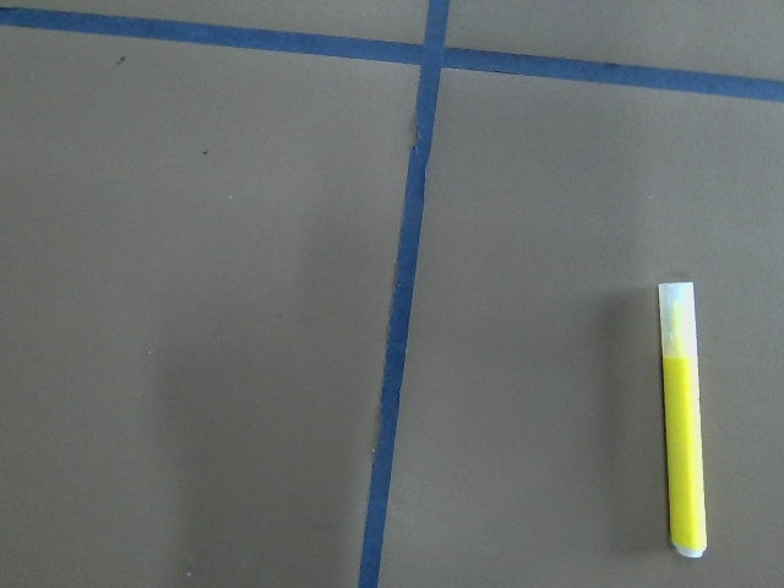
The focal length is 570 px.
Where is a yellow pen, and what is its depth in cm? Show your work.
Pixel: (676, 297)
Opposite edges: (676, 283), (689, 557)
Size in pixels = sqrt((689 - 676)^2 + (557 - 283)^2) = 274 px
True size: about 13.5 cm
Distance = focal length * true size / size in pixels = 570 * 13.5 / 274 = 28.1 cm
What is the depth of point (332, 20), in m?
0.29
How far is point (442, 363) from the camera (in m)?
0.29
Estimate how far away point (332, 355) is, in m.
0.29
